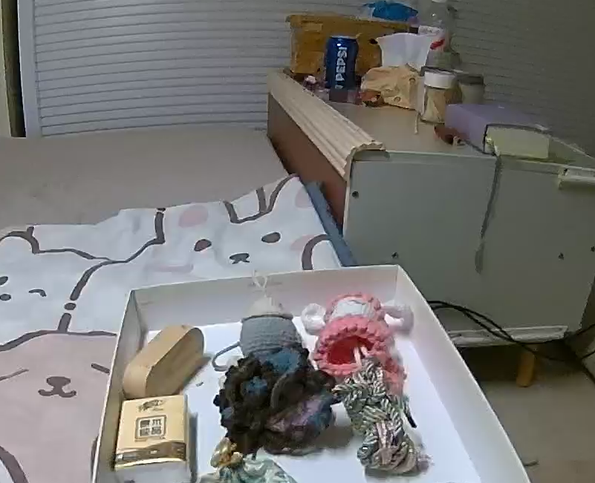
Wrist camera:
Identify the one closer to the camera: the surface at column 114, row 231 or the surface at column 53, row 64.
Answer: The surface at column 114, row 231
Identify the one closer to the camera: the surface at column 318, row 102 or the surface at column 214, row 71.
Answer: The surface at column 318, row 102
i need the depth for the surface at column 18, row 110
[m]
Answer: About 1.27 m
Less than 0.6 m from the camera: is that where the surface at column 590, row 33 is? True or false?
Answer: False
Estimate depth: the surface at column 192, row 40. [m]
Answer: About 1.28 m
Work out how far the surface at column 192, row 40 is from the surface at column 590, row 33. [m]
Answer: About 1.13 m
What distance separates the surface at column 53, row 64 from the surface at column 214, row 71? [m]
Answer: About 0.40 m
